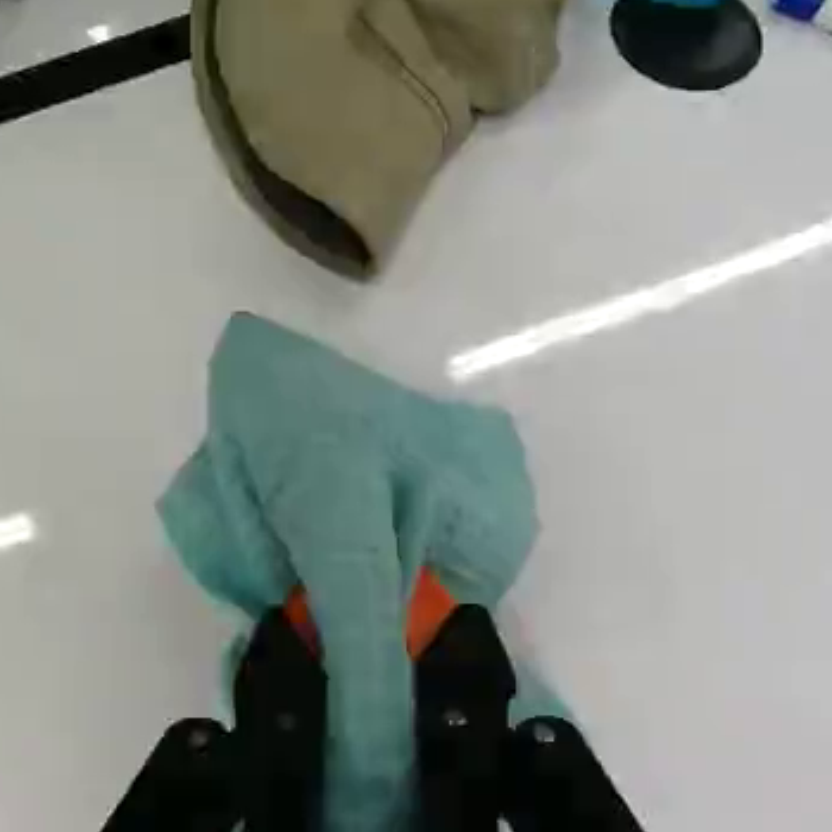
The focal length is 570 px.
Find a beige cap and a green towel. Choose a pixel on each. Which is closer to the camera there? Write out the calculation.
Beige cap: pixel (357, 24), depth ≈ 29.8 cm
Green towel: pixel (336, 481), depth ≈ 12.3 cm
Comparison: 12.3 < 29.8
Answer: green towel
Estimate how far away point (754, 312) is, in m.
0.288
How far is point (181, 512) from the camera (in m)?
0.148
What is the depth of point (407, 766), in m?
0.105
